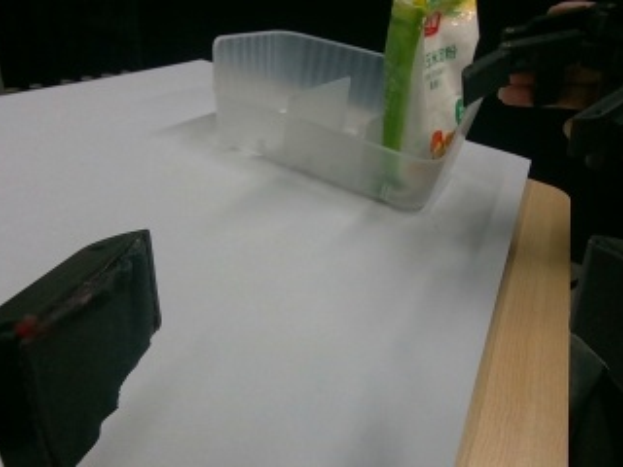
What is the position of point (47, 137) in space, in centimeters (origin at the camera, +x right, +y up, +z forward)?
(-23.0, 8.4, 37.2)

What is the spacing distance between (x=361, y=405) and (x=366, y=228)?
0.506 ft

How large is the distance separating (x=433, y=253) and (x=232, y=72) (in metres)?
0.257

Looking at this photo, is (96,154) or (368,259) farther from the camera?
(96,154)

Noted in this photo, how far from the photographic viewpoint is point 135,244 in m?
0.079

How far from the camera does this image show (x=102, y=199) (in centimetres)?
30.5

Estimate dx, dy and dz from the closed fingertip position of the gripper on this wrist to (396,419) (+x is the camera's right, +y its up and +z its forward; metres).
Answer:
(0.025, -0.078, 0.079)

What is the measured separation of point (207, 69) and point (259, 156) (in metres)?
0.303

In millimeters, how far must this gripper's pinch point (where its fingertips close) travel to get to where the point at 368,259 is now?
180

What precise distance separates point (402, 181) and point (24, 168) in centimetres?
29.2

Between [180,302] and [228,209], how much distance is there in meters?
0.102

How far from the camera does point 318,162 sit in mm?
365

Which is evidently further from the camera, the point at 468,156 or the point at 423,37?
the point at 468,156

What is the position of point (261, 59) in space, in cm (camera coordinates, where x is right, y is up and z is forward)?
(-5.2, 18.4, 44.4)

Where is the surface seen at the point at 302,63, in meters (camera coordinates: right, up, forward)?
(-0.009, 0.189, 0.467)

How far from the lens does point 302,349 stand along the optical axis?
21.7 cm

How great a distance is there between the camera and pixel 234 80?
413 millimetres

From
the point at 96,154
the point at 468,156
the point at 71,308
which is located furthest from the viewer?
the point at 468,156

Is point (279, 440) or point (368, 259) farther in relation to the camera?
point (368, 259)

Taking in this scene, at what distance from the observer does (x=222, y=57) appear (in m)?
0.390

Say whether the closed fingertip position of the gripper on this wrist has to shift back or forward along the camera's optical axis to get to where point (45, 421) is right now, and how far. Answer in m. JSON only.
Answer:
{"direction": "back", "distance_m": 0.055}

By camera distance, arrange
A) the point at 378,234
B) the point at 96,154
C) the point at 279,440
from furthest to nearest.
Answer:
the point at 96,154
the point at 378,234
the point at 279,440

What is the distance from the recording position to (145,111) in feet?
1.485

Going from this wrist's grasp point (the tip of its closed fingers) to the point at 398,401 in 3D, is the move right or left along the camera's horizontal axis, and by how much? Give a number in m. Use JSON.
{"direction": "right", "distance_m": 0.027}

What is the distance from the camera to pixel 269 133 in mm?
376

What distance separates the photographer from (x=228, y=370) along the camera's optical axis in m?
0.201

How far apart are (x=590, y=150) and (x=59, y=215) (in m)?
0.321
